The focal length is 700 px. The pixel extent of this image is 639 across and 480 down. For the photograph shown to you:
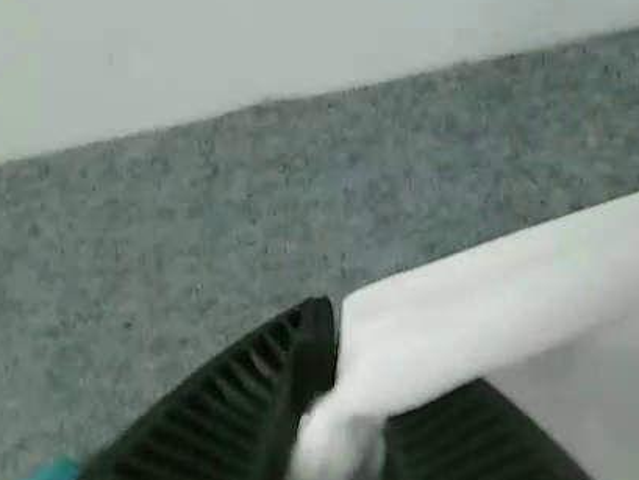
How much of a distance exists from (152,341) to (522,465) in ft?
0.80

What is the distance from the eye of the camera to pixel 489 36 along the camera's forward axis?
0.35 m

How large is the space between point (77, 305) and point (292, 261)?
103mm

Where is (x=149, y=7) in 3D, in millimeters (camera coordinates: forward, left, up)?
(342, 82, 112)

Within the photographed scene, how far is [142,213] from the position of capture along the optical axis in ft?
1.19

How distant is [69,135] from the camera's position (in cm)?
40.7

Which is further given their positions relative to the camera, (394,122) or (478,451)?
(394,122)

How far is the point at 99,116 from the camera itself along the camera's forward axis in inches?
15.56

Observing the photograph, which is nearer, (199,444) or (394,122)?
(199,444)

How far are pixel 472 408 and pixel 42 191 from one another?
33.8 cm

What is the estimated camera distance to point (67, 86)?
1.249 ft

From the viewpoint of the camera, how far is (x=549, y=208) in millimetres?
295

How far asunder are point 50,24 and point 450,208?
214mm

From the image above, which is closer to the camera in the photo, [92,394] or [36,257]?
[92,394]

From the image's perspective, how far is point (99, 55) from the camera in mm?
365

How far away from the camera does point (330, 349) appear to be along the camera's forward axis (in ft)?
0.40

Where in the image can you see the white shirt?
(628, 299)

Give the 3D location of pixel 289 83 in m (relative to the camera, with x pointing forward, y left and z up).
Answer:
(0.376, 0.016, 0.084)
